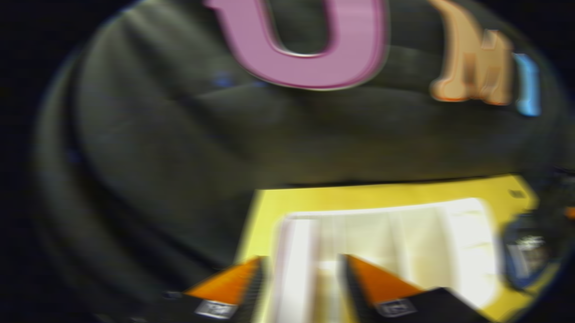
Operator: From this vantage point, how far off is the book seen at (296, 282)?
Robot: It's about 11 cm away.
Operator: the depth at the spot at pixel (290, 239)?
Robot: 15 cm, roughly.
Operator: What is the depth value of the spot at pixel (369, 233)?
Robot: About 23 cm.
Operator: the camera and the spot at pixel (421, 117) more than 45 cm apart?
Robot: no
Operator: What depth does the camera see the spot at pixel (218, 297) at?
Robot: I'd estimate 7 cm.
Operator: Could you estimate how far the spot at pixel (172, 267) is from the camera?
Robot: Around 37 cm.
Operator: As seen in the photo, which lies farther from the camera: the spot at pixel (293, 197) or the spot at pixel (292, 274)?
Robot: The spot at pixel (293, 197) is the more distant one.
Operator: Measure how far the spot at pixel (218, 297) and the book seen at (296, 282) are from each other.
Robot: I'd say 7 cm.
